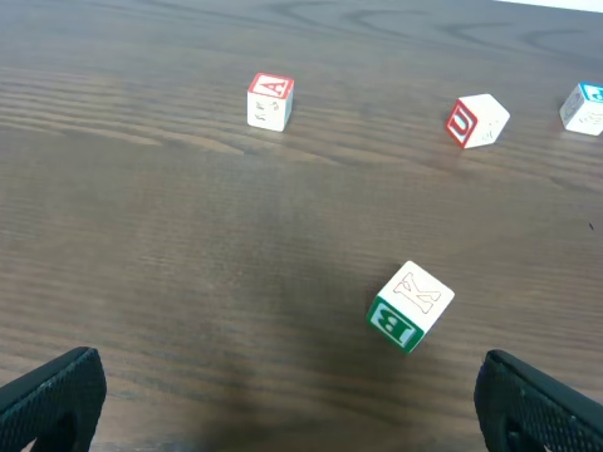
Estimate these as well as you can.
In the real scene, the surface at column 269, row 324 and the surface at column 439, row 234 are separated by 13.1 centimeters, point to point.
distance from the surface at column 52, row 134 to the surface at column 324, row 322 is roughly 24.4 centimeters
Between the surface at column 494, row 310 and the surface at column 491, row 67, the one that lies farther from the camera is the surface at column 491, row 67.
